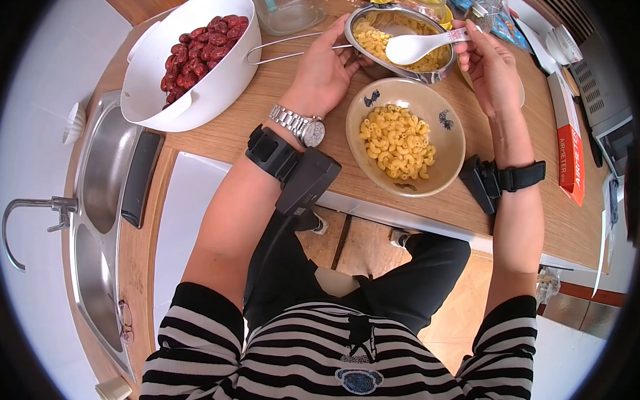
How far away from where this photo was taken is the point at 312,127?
8.04 inches

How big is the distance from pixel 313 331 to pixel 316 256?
2.544 ft

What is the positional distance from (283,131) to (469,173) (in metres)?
0.207

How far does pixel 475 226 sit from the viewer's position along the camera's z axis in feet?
0.728

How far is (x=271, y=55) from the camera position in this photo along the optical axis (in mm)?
267

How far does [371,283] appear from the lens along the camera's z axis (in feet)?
1.607

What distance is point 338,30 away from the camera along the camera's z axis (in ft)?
0.569

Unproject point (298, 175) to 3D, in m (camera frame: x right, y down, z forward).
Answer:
(-0.020, -0.023, 0.196)

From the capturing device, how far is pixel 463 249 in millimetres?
475

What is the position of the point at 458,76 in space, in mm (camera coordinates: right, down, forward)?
(212, -186, 233)

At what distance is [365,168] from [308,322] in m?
0.188

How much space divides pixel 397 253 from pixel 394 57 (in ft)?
2.910

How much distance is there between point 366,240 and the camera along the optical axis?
96.6 centimetres

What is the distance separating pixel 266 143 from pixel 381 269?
90.9cm

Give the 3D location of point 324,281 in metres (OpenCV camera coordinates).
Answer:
(0.012, 0.214, 0.532)

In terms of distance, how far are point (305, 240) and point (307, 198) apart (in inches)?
32.14

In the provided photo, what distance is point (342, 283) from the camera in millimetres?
543

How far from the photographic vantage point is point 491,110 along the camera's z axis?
15.9cm
